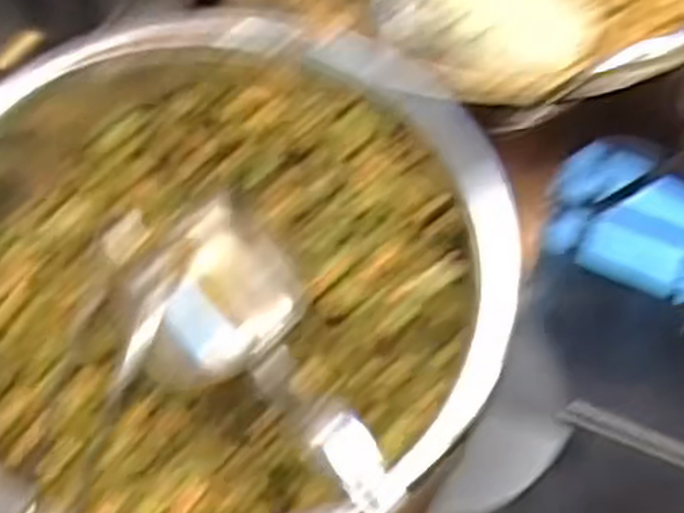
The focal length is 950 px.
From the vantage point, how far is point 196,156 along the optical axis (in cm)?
52.4

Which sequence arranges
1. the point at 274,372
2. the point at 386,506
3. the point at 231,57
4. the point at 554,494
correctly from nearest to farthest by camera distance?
the point at 386,506 → the point at 274,372 → the point at 231,57 → the point at 554,494

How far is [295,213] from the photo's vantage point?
0.504 metres

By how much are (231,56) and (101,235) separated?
4.78 inches

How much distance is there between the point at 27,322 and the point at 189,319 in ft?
0.282

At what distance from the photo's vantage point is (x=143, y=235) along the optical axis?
52.4cm

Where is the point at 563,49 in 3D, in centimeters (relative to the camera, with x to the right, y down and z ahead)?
(13.2, -12.3, 55.7)

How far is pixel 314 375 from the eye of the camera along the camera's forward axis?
18.98 inches

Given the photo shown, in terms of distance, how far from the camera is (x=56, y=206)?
1.720 ft

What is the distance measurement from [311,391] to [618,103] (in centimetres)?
40.3

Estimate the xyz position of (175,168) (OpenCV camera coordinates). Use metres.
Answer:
(-0.091, -0.048, 0.524)

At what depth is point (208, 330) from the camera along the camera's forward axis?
48.5cm

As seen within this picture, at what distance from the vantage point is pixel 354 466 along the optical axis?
38.5 cm

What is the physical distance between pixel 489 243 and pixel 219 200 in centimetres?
15.4

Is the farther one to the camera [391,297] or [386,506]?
[391,297]

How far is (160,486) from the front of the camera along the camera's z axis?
0.474m

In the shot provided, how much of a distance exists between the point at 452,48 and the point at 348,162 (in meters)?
0.099

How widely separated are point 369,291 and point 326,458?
0.374ft

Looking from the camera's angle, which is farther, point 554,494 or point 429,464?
point 554,494

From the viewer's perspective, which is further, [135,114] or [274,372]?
[135,114]

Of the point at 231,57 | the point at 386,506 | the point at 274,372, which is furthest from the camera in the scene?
the point at 231,57

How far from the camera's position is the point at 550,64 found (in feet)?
1.822

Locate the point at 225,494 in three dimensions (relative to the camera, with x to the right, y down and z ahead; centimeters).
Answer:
(-5.6, 11.5, 46.9)
